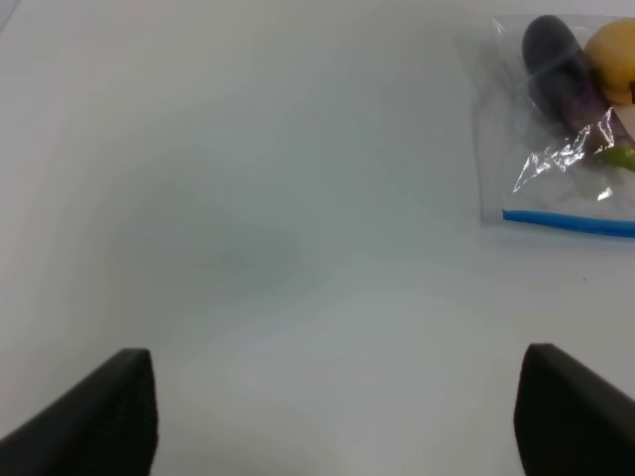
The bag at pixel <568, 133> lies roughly 444 mm from the fingertips.
